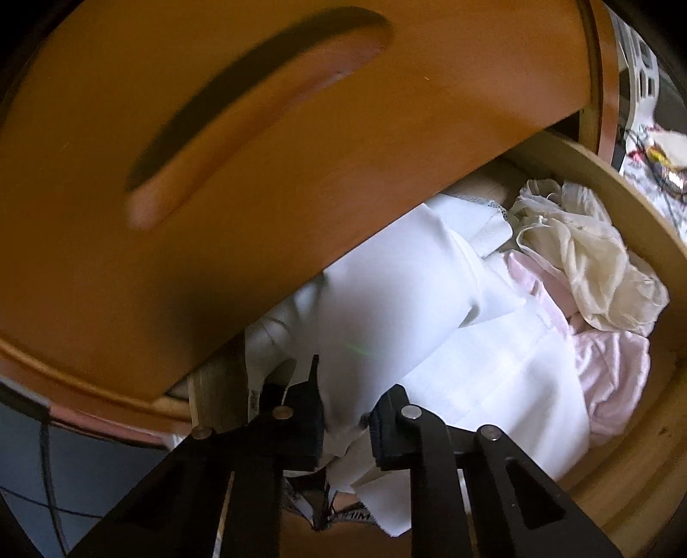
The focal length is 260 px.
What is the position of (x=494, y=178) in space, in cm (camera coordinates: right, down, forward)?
(14.7, -11.3, 20.6)

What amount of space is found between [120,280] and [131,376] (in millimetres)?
71

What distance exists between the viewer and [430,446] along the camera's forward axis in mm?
62

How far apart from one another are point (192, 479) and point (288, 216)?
0.261 feet

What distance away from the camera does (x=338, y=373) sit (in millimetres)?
94

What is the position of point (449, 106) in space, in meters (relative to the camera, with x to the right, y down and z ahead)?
(0.033, -0.057, 0.060)

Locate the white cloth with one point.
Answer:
[403, 300]

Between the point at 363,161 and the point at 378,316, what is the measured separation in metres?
0.06

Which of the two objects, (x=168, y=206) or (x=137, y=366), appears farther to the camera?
(x=137, y=366)

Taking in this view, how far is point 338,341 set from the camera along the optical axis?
99 mm

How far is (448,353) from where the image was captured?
134mm

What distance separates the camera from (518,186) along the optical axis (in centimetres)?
19.2

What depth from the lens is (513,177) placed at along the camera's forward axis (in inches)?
7.81

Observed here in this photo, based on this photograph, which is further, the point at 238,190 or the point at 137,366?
the point at 137,366

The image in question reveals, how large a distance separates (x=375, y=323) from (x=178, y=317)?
0.249ft

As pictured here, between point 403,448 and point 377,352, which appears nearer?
point 403,448

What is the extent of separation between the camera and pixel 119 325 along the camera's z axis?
0.07 metres

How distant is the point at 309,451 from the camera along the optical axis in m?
0.07
